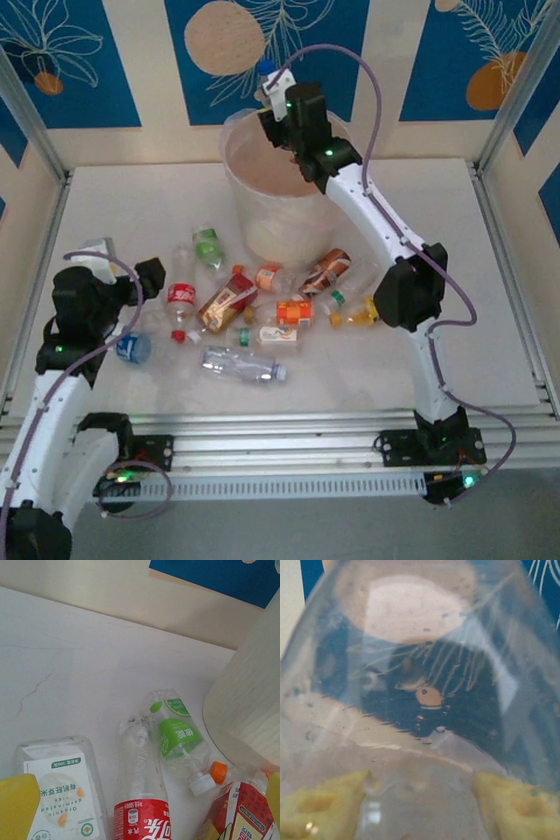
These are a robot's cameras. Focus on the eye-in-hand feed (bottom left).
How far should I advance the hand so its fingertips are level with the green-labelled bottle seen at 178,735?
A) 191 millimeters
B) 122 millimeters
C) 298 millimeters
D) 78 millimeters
A

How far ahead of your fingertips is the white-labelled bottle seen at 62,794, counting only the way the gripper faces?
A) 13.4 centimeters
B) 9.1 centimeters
B

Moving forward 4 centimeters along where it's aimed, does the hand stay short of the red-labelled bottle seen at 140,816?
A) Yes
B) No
A

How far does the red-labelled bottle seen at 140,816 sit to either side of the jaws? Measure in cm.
left 1.1 centimeters

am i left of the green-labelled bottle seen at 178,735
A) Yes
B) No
A

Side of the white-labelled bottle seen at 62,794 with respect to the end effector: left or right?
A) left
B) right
A

